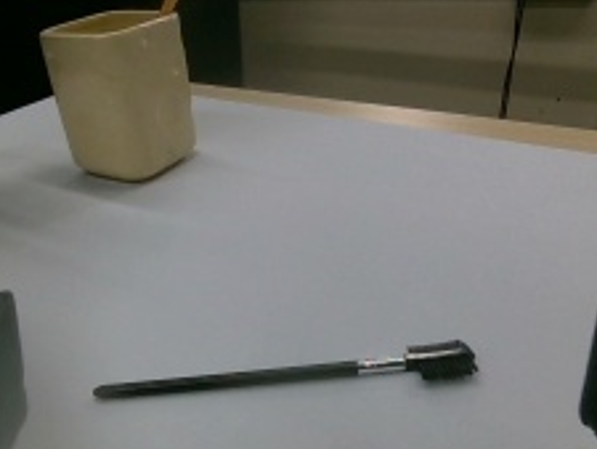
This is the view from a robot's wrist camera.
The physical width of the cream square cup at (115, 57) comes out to 10 cm.
